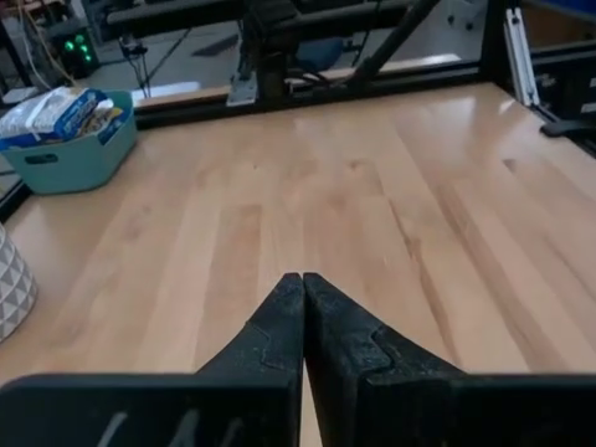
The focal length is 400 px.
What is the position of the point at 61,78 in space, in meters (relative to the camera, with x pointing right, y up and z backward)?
(-2.529, 1.550, -4.100)

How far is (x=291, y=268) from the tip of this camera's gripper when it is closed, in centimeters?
26.5

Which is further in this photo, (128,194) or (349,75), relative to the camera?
(349,75)

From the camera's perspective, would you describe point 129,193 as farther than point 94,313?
Yes

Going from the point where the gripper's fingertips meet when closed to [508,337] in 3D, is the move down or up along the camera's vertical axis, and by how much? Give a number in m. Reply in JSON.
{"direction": "down", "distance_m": 0.060}

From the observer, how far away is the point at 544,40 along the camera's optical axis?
3.04 meters

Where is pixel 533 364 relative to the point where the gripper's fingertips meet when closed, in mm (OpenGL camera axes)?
(154, -73, -166)

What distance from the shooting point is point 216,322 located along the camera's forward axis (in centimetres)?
33.1

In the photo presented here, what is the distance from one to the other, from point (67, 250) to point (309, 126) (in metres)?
0.39

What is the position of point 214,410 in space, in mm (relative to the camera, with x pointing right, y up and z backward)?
(-7, -16, -35)

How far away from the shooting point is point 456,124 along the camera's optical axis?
22.58 inches

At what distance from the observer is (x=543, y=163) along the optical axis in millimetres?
473

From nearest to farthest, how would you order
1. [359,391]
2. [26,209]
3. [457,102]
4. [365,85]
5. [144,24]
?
1. [359,391]
2. [26,209]
3. [457,102]
4. [365,85]
5. [144,24]

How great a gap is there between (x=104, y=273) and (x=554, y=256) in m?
0.41

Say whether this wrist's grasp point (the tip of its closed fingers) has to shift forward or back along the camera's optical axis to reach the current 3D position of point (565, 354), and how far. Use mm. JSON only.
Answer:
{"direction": "forward", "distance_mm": 170}

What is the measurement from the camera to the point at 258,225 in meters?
0.43

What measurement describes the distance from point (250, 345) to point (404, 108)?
24.79 inches

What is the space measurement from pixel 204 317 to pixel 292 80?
1.646 feet

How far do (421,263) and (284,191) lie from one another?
188mm

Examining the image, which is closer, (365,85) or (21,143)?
(21,143)

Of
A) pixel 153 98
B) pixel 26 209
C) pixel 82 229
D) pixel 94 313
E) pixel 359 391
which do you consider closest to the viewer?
pixel 359 391

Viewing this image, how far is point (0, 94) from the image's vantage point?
3.75 m

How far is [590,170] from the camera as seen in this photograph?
448mm

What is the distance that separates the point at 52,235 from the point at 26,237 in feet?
0.12

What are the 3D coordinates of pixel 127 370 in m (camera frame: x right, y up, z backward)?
(-0.132, -0.114, -0.300)

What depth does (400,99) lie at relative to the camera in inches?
26.33

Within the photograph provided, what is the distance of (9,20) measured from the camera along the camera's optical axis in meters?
3.69
